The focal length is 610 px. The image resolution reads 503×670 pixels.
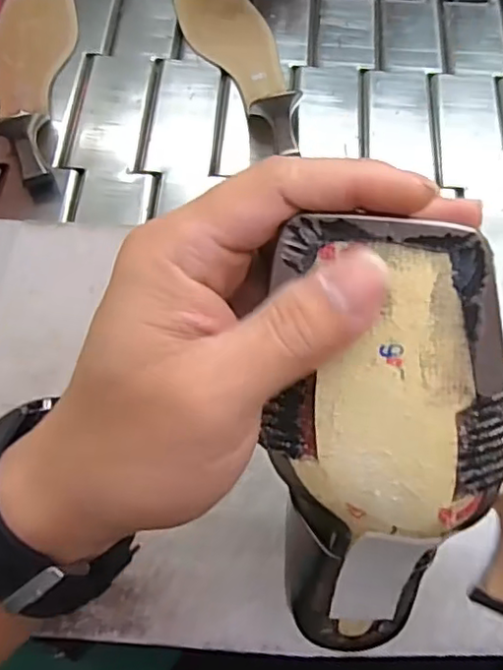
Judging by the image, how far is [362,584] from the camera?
0.271 meters

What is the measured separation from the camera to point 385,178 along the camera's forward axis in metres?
0.166

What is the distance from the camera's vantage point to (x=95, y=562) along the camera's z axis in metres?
0.219

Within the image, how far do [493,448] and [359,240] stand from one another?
8.1cm

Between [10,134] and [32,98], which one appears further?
[32,98]

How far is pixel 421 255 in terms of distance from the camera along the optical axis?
0.176 metres

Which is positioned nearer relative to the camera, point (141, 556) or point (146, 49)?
point (141, 556)

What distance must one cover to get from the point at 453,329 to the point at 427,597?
22.4 cm

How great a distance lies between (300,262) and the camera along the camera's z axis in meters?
0.180

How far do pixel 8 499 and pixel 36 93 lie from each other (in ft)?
1.410

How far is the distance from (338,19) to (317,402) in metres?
0.489

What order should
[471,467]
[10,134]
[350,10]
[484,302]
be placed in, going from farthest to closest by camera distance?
[350,10], [10,134], [471,467], [484,302]

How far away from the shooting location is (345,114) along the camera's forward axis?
0.517m

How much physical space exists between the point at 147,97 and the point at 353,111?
186mm

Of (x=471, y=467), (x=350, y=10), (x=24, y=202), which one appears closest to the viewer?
(x=471, y=467)

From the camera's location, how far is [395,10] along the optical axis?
1.823 ft

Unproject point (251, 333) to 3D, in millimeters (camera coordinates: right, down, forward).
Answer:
(0, -1, 167)

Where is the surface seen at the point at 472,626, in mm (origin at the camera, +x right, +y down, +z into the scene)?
(122, 156, 350)

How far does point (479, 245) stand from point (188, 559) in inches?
10.52

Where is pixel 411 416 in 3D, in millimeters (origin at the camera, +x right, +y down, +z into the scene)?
(51, 25, 194)

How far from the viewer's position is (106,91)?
525 mm

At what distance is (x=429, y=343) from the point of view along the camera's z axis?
18.5 cm

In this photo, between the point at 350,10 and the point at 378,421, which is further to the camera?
the point at 350,10
